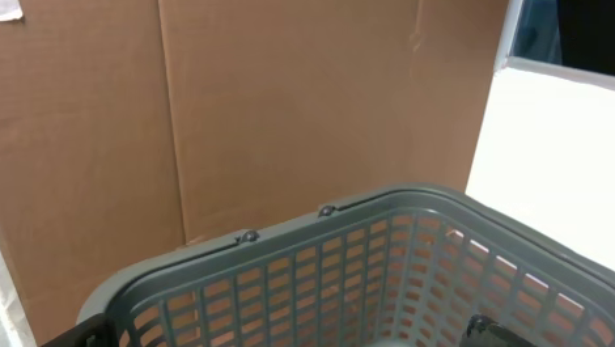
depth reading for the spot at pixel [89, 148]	421 mm
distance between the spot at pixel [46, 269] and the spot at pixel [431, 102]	596 mm
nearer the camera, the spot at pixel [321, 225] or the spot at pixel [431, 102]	the spot at pixel [321, 225]
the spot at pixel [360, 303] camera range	535 mm
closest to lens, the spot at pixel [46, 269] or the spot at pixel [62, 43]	the spot at pixel [62, 43]
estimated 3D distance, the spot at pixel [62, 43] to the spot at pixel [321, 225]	304 mm
